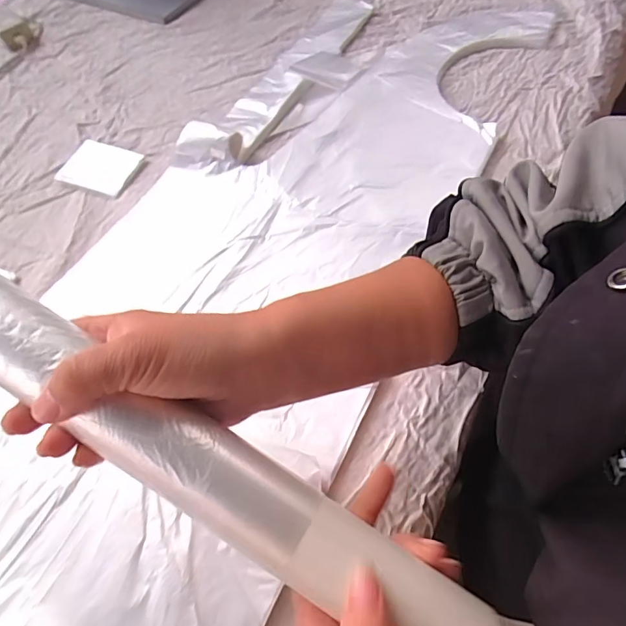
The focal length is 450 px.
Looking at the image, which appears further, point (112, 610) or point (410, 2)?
point (410, 2)

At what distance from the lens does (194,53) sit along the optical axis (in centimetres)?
63.6

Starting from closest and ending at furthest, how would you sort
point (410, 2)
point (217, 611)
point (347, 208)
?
point (217, 611)
point (347, 208)
point (410, 2)

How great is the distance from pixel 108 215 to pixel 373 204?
0.280 metres

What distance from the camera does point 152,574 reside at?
297 millimetres

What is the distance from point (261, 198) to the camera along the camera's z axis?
1.501 ft

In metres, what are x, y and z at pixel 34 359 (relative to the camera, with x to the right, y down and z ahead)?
(-0.126, 0.021, 0.211)

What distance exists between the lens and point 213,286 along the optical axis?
1.347ft

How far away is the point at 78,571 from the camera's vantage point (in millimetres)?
301

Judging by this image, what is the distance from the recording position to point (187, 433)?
0.684ft

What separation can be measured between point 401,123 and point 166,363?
1.356 ft

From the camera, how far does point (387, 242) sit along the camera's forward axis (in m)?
0.420

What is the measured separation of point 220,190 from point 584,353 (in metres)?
0.404

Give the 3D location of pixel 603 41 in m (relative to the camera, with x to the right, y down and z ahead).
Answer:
(0.363, -0.340, 0.546)

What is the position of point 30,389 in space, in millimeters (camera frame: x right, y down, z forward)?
(-130, 35, 213)

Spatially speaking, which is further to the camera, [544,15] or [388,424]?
[544,15]

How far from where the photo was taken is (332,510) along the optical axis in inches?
8.30

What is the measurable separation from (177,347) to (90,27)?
73.1 centimetres

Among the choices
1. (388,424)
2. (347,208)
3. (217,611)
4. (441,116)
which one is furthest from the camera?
(441,116)

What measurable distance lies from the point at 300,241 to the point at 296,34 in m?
0.382

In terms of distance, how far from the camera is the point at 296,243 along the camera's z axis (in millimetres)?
432

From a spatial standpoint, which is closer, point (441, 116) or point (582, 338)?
point (582, 338)

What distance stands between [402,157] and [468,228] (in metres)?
0.245
